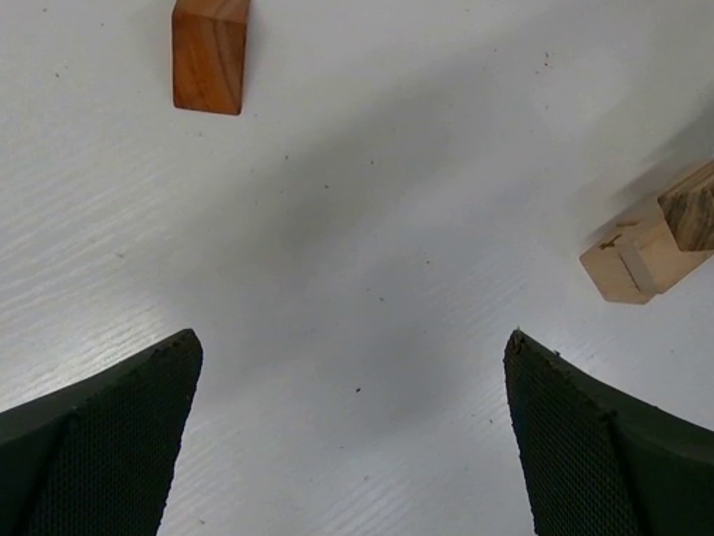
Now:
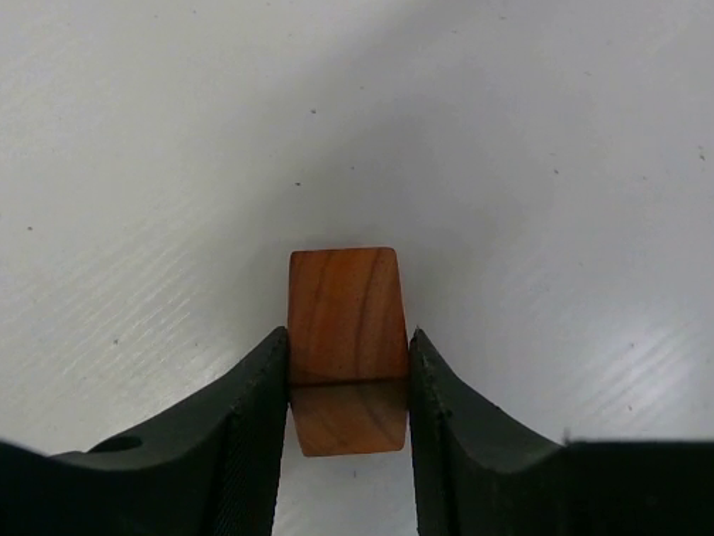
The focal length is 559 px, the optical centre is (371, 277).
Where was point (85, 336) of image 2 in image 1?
[29, 0]
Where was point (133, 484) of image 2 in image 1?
on the gripper
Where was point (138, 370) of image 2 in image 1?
[63, 30]
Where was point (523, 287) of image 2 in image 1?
[332, 33]
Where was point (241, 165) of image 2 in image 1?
out of view
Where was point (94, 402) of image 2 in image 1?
[28, 44]
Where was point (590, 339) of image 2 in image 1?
[373, 77]
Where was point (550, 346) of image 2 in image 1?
[346, 75]
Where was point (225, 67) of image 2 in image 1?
out of view
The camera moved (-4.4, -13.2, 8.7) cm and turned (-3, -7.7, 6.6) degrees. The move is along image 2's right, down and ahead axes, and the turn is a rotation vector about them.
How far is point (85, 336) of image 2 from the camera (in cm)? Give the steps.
Same point in image 1: (29, 0)
Lens distortion: small
Without the rotation = (29, 0) rotated by (3, 7.7, -6.6) degrees = (89, 20)
Disparity in y = 20 − 336 = -316 px
Pixels from centre = 20 − 277 = -257 px
Depth = (focal length × move down − pixels from centre × move ahead) ÷ disparity = (559 × (-13.2) − (-257) × 8.7) ÷ (-316) = (-7378.8 − (-2235.9)) ÷ (-316) = -5142.9 ÷ (-316) = 16.3 cm
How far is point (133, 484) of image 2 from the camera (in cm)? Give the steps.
Same point in image 1: it moves with the camera, so can't triangulate
Depth by eye ≈ 5.1 cm
